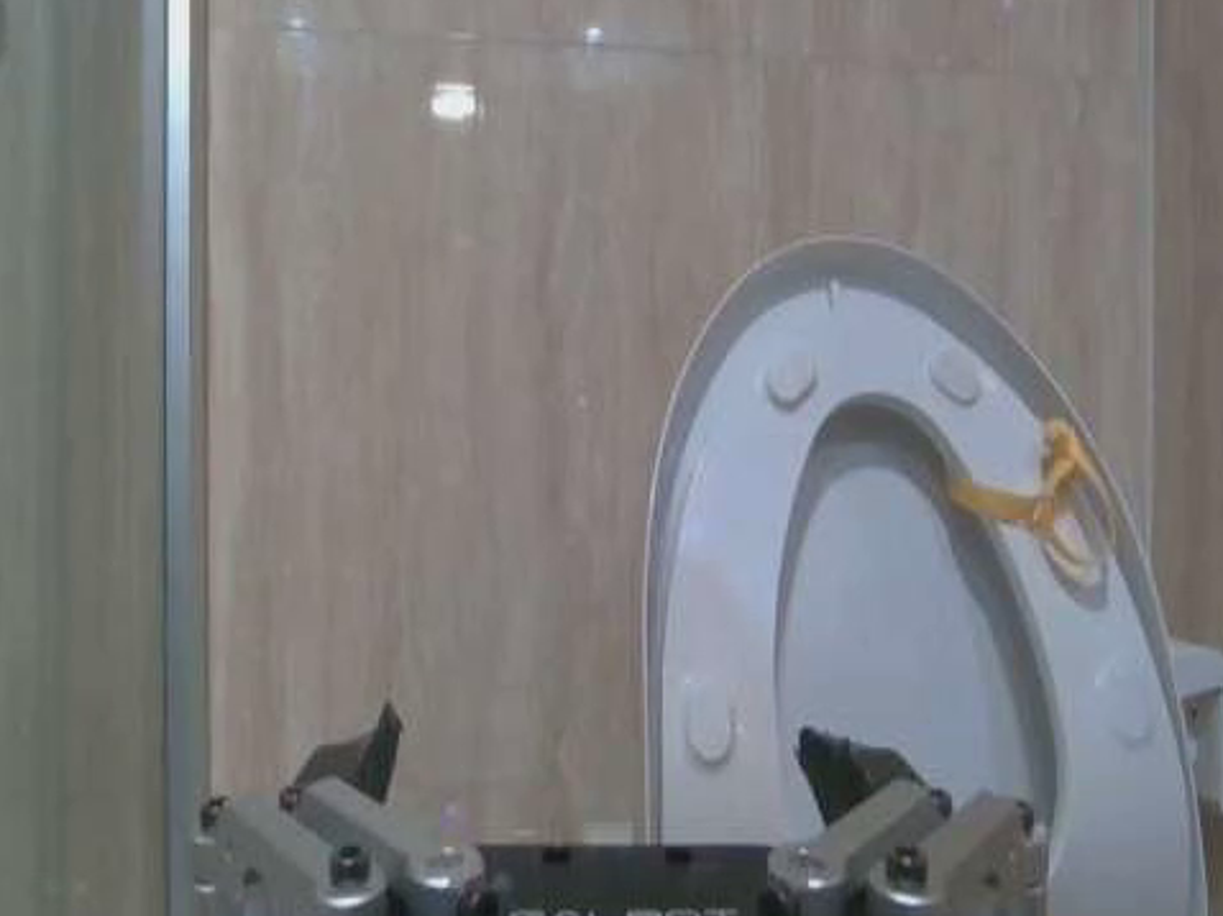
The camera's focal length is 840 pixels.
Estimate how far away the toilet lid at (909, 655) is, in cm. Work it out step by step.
True size: about 35.8 cm
Edges: (646, 655), (1165, 655)
Size in pixels = 1165 - 646 = 519 px
Distance = focal length * true size / size in pixels = 840 * 35.8 / 519 = 57.9 cm
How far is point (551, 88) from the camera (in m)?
0.859
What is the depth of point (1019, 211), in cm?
91.8
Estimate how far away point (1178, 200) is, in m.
0.899
